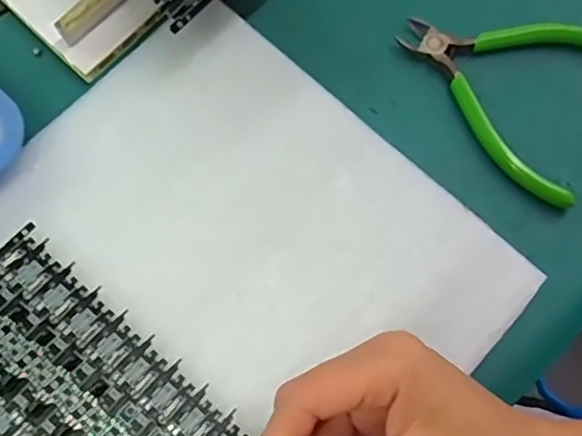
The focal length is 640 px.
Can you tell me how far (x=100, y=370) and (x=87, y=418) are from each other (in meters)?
0.020

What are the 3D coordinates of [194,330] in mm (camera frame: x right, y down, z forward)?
(-41, 49, 279)

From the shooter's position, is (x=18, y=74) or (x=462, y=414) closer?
(x=462, y=414)

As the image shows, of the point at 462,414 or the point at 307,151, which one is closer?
the point at 462,414

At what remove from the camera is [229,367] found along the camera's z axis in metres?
0.275

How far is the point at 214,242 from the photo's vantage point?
29.2 cm

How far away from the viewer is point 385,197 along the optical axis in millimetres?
298

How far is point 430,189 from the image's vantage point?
300mm

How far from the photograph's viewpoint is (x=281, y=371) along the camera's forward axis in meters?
0.278

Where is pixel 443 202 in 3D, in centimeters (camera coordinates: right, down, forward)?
(7.2, -0.7, 29.8)

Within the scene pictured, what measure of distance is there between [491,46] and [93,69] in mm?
197

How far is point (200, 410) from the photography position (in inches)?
10.54

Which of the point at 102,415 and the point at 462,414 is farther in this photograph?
the point at 102,415

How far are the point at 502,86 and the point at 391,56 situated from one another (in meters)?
0.058

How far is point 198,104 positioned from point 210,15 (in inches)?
1.89

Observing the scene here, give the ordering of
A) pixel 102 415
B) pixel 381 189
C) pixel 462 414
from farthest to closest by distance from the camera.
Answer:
1. pixel 381 189
2. pixel 102 415
3. pixel 462 414

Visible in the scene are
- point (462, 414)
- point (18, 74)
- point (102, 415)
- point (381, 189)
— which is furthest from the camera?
point (18, 74)

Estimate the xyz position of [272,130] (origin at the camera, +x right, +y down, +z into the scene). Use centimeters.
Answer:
(-0.8, -4.0, 30.6)

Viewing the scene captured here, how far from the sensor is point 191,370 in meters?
0.273

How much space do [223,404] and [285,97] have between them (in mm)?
144

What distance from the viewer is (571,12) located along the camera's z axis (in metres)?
0.358

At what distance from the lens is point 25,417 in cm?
26.5

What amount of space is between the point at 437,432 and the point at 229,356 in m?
0.106
